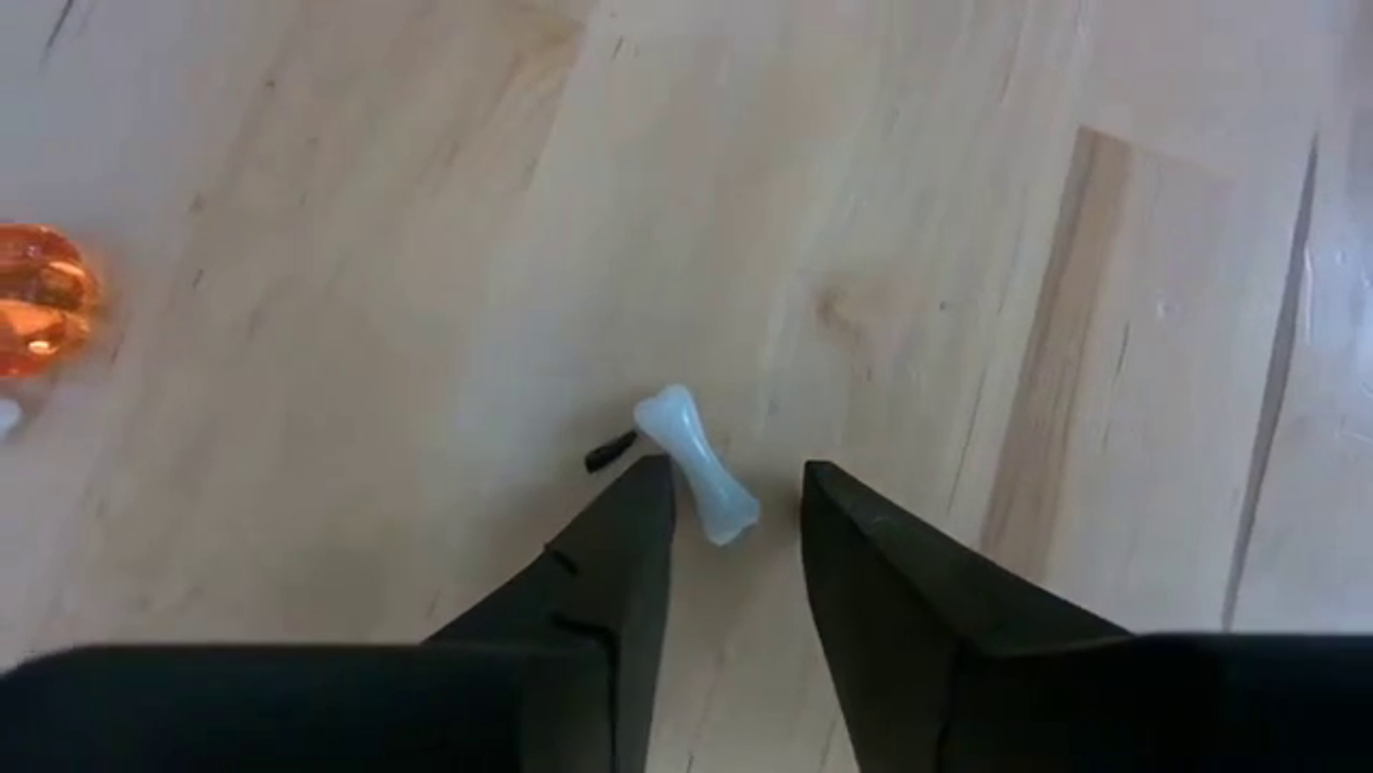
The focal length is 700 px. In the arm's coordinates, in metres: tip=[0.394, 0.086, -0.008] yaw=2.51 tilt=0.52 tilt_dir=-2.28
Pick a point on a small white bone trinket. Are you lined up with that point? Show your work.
Small white bone trinket: at (691, 464)
Spot straight below the gripper: (748, 501)
Error right in the image ≈ -0.009 m
Error up in the image ≈ 0.006 m
Image right, in the arm's axes = (cos(yaw), sin(yaw)) = (cos(2.51), sin(2.51)) = (-0.807, 0.590)
Image up, in the arm's axes = (-sin(yaw), cos(yaw)) = (-0.590, -0.807)
Move = error right × image right + error up × image up = -0.009 × (-0.807, 0.590) + 0.006 × (-0.590, -0.807) = (0.004, -0.010) m
Target = tip + move = (0.394, 0.086) + (0.004, -0.010) = (0.398, 0.076) m
Length of the move = √(0.004² + (-0.010)²) = 0.011 m
Lined up (within 0.02 m)? 0.011 < 0.02, so yes
